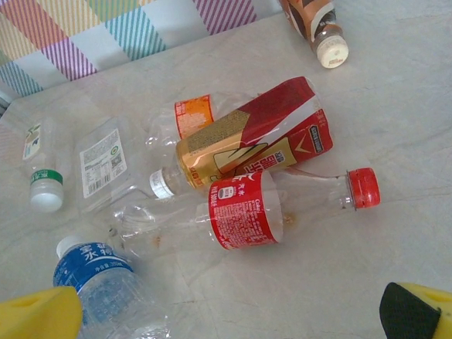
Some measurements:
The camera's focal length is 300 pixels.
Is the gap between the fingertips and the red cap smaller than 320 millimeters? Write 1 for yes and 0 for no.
1
